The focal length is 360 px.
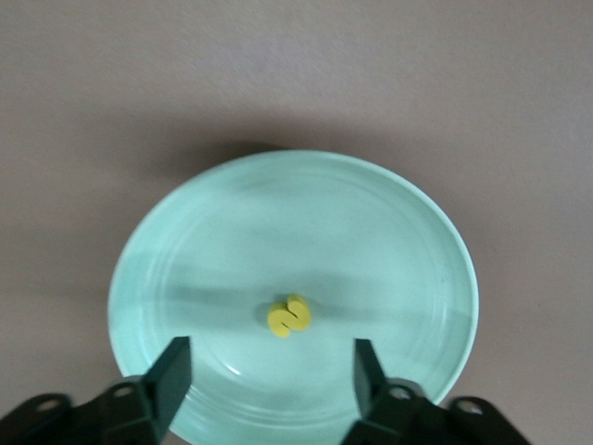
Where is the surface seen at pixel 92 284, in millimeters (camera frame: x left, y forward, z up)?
(121, 208, -35)

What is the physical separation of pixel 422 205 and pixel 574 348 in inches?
6.38

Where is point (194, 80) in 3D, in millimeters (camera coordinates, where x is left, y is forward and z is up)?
(51, 174, 70)

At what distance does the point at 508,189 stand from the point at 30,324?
0.29 metres

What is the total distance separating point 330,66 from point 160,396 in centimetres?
15.8

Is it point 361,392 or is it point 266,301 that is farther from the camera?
point 266,301

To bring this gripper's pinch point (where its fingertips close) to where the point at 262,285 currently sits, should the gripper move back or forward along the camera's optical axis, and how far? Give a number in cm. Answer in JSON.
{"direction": "forward", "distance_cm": 4.2}

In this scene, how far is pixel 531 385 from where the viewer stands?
24.4cm

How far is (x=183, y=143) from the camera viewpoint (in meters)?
0.18

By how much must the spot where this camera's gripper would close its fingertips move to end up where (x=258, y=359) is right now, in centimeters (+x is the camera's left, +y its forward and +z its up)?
(1.4, 5.8, -2.4)

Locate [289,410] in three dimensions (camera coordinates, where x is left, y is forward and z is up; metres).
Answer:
(0.006, 0.233, -0.122)

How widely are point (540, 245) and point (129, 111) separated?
0.24 m

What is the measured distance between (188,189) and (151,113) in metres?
0.05

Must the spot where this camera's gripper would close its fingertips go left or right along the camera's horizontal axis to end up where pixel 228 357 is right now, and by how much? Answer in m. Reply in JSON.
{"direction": "left", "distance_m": 0.033}

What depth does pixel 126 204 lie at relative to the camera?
193 mm

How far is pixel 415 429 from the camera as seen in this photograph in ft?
0.33

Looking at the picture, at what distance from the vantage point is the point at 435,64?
17.6 cm

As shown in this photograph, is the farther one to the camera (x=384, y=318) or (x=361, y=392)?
(x=384, y=318)

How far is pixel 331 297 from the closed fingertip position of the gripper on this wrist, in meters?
0.06

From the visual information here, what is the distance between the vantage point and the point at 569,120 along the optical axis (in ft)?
0.61

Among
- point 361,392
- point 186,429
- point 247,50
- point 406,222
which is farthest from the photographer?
point 186,429

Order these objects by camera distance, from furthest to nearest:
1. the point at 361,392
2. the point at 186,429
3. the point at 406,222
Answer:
1. the point at 186,429
2. the point at 406,222
3. the point at 361,392

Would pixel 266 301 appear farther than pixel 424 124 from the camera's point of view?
Yes

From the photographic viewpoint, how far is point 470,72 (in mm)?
178

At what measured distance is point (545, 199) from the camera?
20.1 centimetres

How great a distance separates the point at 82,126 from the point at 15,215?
6.5 cm

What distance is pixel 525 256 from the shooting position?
21.2cm
